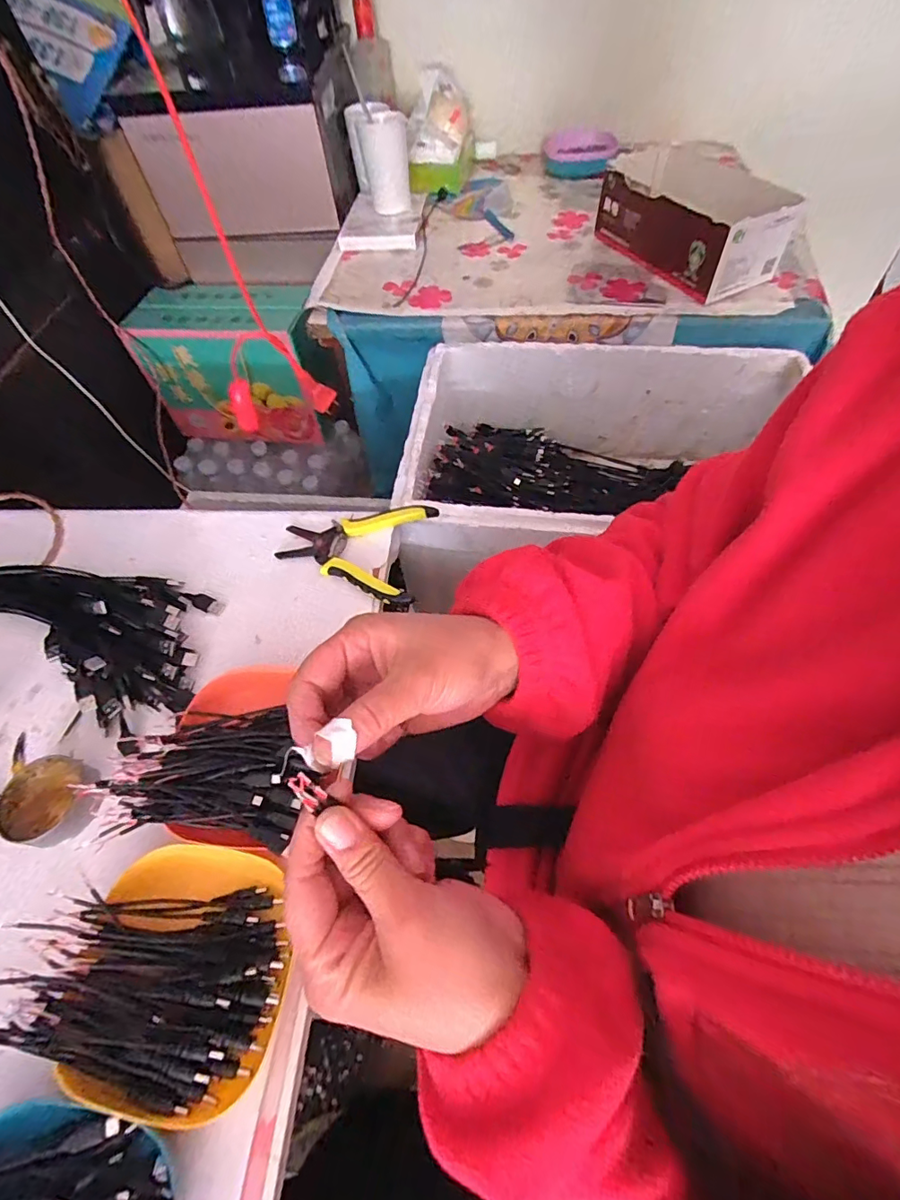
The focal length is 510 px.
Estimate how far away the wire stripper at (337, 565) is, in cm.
52.7
